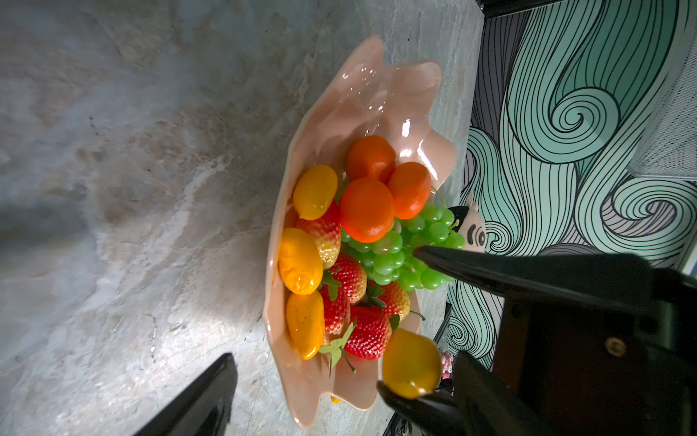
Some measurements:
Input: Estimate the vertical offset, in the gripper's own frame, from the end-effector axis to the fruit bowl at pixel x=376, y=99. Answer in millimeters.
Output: The gripper should go 83 millimeters up.
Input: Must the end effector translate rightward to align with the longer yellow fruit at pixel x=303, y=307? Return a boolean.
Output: false
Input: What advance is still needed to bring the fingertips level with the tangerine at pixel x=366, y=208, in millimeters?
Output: That'd be 92 millimeters.
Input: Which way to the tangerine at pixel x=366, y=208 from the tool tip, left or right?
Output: I'd say right.
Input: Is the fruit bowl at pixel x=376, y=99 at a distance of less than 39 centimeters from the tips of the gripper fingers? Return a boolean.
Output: true
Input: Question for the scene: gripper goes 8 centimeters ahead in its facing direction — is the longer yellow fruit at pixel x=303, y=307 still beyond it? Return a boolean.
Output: false
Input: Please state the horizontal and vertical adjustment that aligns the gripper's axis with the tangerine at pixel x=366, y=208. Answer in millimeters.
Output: Move 16 millimeters right and 21 millimeters up.
